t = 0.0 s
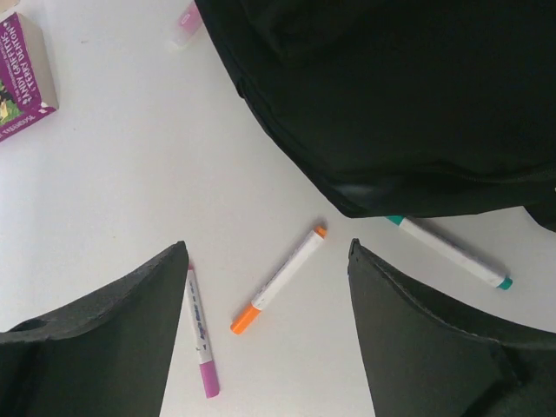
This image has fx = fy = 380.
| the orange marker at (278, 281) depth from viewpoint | 33.2 cm |
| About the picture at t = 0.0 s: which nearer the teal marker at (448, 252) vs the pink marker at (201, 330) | the teal marker |
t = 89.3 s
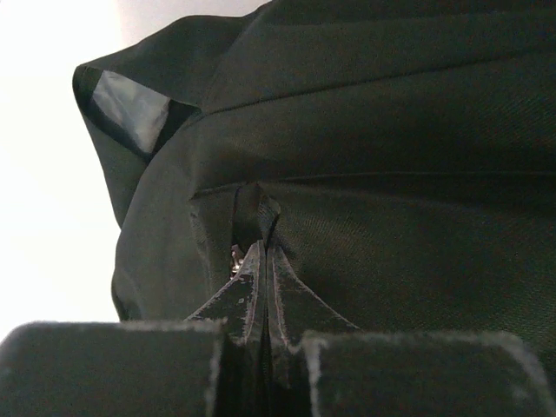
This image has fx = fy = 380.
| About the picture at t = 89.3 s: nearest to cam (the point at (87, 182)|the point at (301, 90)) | the point at (301, 90) |
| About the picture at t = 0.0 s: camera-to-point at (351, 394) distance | 30.6 cm |
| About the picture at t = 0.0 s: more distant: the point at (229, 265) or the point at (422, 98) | the point at (229, 265) |
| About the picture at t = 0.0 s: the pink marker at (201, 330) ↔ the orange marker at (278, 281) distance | 8.7 cm |
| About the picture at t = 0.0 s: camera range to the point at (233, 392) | 33.1 cm |
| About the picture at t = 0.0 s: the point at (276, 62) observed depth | 31.4 cm |
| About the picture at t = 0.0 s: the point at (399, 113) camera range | 30.2 cm |
